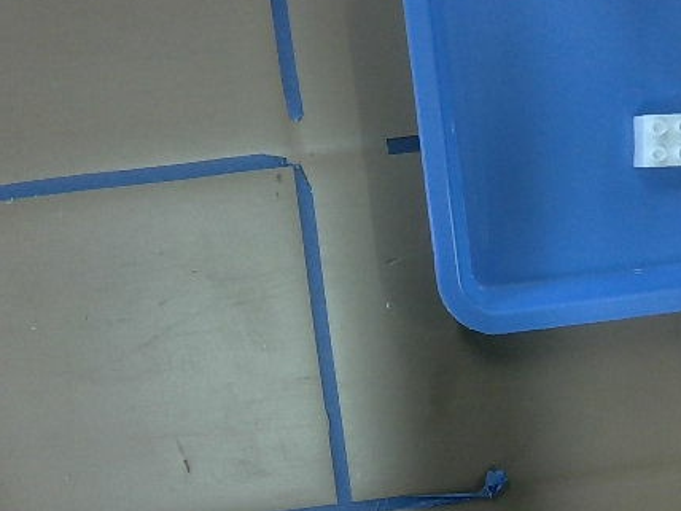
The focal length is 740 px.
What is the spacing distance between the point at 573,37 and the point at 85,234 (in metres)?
0.335

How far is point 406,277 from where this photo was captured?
18.96 inches

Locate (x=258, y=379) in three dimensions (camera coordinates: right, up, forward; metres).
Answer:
(-0.054, -0.083, 0.497)

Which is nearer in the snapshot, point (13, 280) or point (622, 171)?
point (622, 171)

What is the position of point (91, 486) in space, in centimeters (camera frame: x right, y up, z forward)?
(-16.7, -15.6, 51.4)

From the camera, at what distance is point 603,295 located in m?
0.451

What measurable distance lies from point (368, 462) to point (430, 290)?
0.125m

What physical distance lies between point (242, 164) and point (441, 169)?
0.422ft

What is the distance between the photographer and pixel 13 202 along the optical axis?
0.492m

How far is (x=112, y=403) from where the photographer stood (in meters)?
0.505

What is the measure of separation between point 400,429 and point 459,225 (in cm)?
14.5

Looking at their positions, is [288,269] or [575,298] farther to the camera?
[288,269]

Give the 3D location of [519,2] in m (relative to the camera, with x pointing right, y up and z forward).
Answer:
(0.111, 0.158, 0.453)

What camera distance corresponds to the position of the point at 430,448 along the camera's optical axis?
49.6 centimetres

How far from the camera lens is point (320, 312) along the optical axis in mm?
489

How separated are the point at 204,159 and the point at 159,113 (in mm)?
39

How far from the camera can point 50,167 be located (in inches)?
19.18

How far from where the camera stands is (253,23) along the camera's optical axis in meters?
0.467

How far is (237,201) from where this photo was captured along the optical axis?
482 mm

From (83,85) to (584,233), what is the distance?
332 mm

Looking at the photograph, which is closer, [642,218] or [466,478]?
[642,218]
